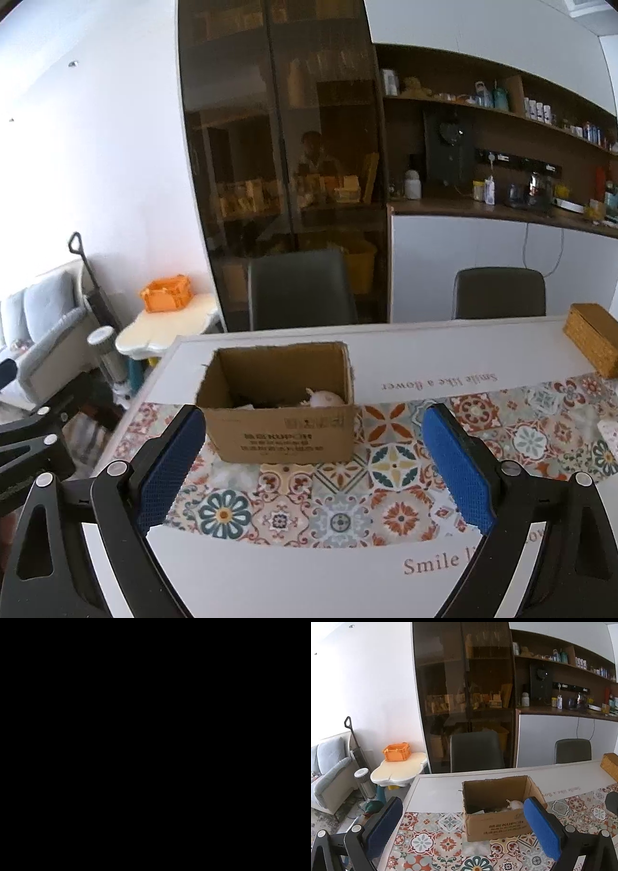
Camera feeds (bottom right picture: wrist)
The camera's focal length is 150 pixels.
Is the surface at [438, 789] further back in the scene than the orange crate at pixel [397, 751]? No.
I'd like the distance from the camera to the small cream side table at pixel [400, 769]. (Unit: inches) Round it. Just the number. 55
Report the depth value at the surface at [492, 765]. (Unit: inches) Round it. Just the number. 43
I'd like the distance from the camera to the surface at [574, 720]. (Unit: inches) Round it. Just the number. 44
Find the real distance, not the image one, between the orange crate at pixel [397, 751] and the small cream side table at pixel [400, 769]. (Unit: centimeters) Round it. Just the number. 24
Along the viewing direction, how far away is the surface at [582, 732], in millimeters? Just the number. 1134
